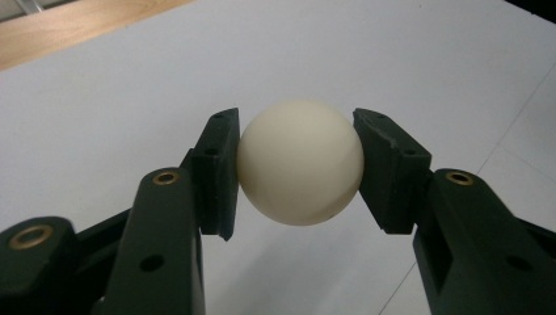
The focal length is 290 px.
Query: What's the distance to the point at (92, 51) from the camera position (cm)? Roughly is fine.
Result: 24 cm
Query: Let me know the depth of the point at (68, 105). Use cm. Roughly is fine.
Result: 20 cm
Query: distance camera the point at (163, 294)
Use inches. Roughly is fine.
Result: 2 in
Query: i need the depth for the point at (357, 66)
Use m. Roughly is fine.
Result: 0.26 m
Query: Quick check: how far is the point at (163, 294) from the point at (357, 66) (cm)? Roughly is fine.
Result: 26 cm
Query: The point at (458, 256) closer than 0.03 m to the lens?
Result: Nope
